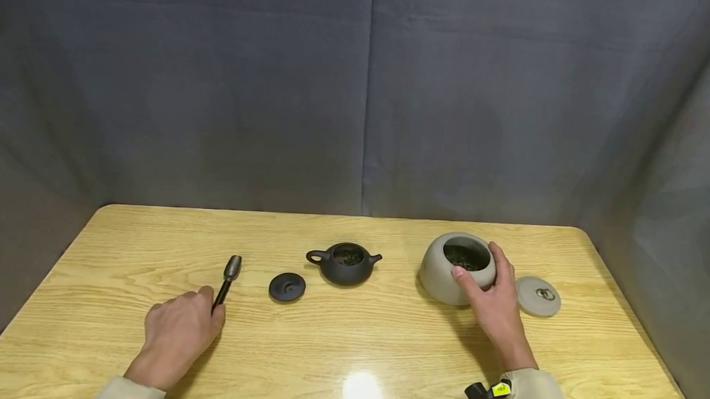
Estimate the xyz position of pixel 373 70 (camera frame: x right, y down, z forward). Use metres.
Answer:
(0.027, -0.200, 0.509)

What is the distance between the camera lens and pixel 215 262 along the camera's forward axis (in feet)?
2.03

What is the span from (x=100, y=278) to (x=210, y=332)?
25.7cm

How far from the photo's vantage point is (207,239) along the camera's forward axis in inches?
25.78

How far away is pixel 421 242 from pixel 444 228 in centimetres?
6.9

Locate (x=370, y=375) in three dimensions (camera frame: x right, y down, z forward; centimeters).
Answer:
(2.2, 27.6, 48.4)

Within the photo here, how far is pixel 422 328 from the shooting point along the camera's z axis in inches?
21.47

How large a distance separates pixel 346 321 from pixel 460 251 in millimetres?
235

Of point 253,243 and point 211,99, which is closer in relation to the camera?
point 211,99

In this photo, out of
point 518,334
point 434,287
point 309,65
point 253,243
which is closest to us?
point 518,334

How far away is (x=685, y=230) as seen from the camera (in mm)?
477

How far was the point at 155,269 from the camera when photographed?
23.73 inches

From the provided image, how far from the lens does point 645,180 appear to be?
0.54 metres

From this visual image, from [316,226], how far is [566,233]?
1.699 ft

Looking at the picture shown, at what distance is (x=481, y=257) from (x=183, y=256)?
52.4 cm

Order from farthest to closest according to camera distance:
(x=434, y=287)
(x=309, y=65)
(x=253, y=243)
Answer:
(x=253, y=243) → (x=434, y=287) → (x=309, y=65)

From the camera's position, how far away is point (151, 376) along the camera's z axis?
39.2 cm

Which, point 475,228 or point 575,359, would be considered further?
point 475,228

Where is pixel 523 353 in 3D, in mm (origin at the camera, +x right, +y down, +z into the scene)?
(216, 219, 431)

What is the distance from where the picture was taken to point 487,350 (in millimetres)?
521

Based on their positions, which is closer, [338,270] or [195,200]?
[338,270]

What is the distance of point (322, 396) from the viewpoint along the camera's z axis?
464 mm

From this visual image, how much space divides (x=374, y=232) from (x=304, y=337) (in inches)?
9.78
